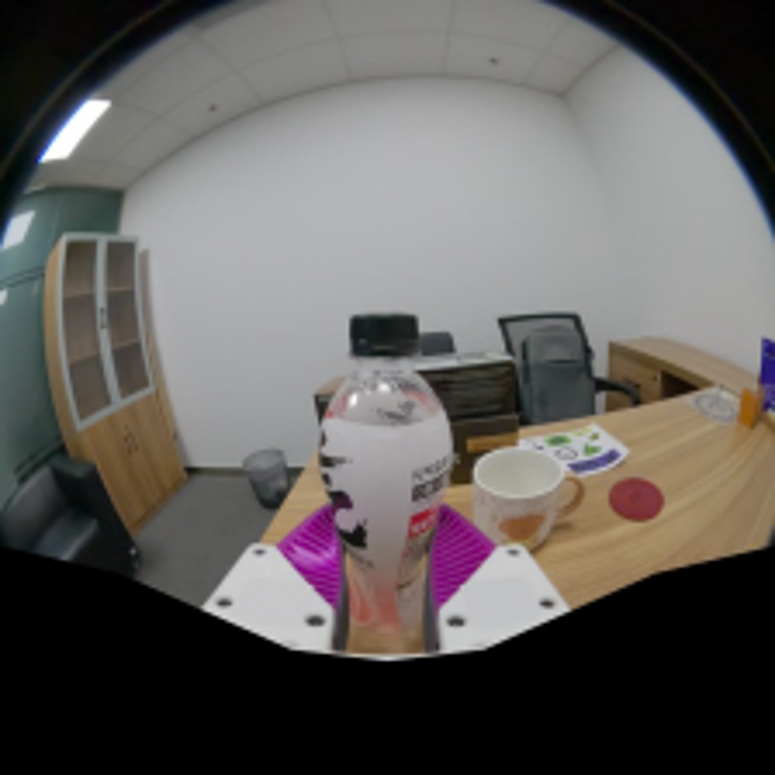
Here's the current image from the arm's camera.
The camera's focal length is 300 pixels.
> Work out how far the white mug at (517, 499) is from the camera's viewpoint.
22.5 centimetres.
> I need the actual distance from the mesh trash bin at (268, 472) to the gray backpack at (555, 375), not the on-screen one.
149.3 centimetres.
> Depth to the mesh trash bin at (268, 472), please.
154.1 centimetres.
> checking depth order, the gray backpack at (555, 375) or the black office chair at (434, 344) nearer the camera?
The gray backpack.
